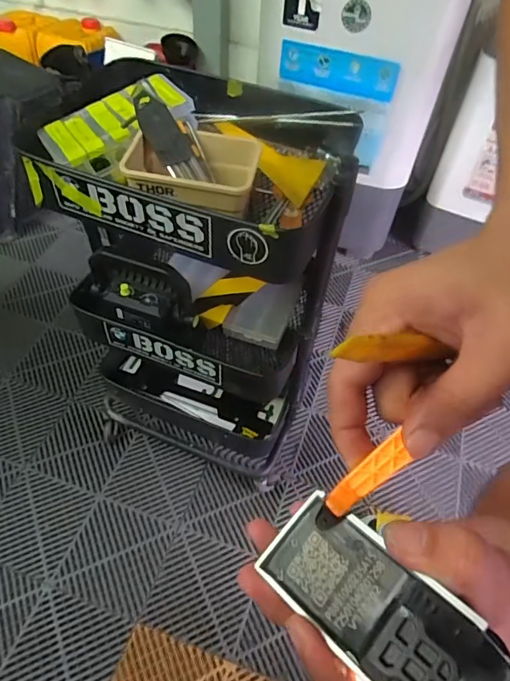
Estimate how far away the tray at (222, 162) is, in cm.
62.6
